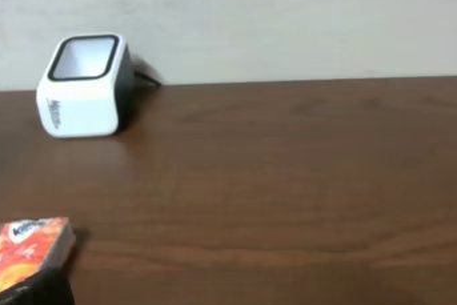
Reading the photo left to right like a line of English text, do you come to the white barcode scanner after or before the photo's centre? before
Sliding the white barcode scanner straight sideways out of the frame, which way is the longer trip, right or left? right
